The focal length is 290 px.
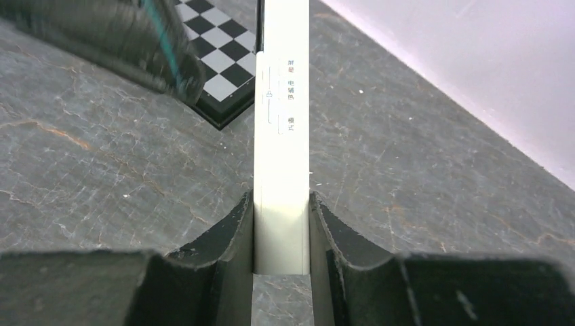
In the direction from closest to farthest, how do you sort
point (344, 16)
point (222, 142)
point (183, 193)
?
point (183, 193), point (222, 142), point (344, 16)

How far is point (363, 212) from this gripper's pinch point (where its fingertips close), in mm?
274

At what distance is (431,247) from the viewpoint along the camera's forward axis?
0.40 meters

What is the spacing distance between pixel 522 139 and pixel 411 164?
0.890ft

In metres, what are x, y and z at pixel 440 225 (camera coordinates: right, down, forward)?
(0.221, 0.088, 0.417)

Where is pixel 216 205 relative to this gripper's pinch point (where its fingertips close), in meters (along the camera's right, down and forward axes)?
(-0.082, 0.033, 0.204)

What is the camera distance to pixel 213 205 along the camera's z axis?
35.3cm

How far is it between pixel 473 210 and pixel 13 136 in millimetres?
620

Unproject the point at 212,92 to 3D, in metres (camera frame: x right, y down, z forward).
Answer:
(-0.097, -0.094, 0.388)

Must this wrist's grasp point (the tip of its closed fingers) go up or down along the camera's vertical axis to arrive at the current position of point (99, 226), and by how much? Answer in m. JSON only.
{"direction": "down", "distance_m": 0.050}

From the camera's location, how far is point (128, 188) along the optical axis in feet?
1.11

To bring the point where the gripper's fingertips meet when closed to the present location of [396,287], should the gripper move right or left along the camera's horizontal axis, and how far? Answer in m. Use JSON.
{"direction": "right", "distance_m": 0.016}

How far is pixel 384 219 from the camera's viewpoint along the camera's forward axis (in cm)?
40.0

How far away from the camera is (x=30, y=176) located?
0.32m

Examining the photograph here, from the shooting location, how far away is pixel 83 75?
398mm

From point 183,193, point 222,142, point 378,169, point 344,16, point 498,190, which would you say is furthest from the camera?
point 344,16

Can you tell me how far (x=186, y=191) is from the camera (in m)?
0.35

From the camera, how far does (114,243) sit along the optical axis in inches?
12.07

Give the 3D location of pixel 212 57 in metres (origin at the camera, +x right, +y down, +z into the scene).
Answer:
(-0.105, -0.153, 0.420)

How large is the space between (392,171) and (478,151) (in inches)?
7.69

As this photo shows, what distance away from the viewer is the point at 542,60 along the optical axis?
47.1 centimetres

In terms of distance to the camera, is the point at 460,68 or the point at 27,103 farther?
the point at 460,68

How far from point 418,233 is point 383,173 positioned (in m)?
0.10

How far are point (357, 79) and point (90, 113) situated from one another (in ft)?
1.38

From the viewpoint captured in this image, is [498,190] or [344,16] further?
[344,16]

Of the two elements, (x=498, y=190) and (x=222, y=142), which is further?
(x=498, y=190)

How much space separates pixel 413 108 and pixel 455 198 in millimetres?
176
